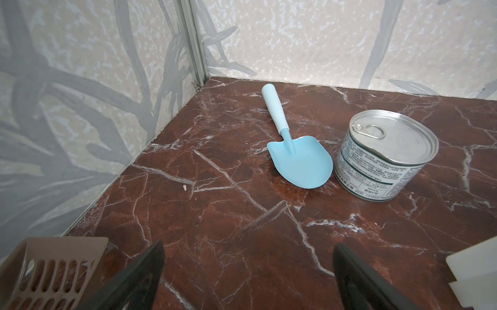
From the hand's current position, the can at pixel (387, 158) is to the right.
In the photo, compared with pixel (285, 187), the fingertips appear lower.
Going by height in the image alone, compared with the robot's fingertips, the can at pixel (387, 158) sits higher.
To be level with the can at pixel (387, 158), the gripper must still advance 7.3 centimetres.
